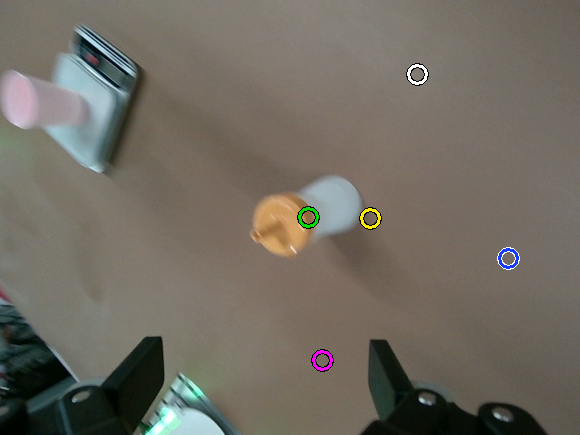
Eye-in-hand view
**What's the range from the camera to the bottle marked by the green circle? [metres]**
0.312

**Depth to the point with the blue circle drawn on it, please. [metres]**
0.375

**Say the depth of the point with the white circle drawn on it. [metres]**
0.385

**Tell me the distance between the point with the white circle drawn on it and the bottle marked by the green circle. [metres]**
0.214

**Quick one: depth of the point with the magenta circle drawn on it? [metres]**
0.496

